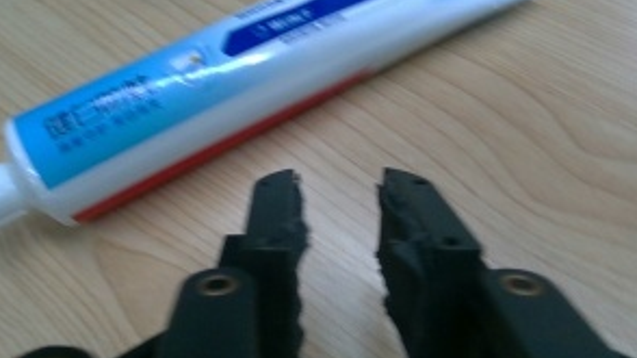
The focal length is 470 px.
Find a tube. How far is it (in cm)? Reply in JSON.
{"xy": [241, 74], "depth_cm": 14.6}
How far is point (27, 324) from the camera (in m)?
0.14
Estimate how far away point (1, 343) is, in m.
0.14
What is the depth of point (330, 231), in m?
0.15
